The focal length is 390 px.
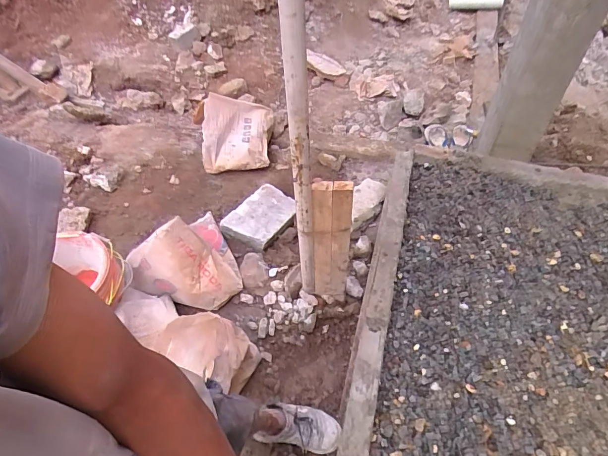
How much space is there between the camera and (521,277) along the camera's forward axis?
4.242 ft

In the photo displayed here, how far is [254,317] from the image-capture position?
136.6 cm

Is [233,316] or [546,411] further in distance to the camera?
[233,316]

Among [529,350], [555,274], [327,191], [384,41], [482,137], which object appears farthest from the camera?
[384,41]

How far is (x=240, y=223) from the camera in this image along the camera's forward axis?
5.148 ft

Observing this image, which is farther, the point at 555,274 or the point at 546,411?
the point at 555,274

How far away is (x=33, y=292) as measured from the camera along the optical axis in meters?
0.231

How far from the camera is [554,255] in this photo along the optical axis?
4.472 feet

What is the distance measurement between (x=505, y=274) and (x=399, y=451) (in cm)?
66.2

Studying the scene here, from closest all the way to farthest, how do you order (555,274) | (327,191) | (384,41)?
(327,191) < (555,274) < (384,41)

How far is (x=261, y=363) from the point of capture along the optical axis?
50.06 inches

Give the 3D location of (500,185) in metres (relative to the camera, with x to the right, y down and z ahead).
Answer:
(0.769, -0.166, 1.545)

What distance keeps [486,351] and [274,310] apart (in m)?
0.682

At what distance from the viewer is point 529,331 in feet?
3.925

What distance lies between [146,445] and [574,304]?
53.15 inches

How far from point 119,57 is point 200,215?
1.331 metres

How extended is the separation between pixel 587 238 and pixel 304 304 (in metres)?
1.040

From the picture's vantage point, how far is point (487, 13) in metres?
2.229

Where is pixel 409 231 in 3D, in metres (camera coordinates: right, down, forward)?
(0.390, 0.012, 1.454)

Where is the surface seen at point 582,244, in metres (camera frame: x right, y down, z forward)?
(0.984, 0.057, 1.396)

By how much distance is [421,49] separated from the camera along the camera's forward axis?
2203mm

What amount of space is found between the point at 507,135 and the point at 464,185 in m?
0.250

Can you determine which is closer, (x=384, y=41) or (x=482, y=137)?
(x=482, y=137)
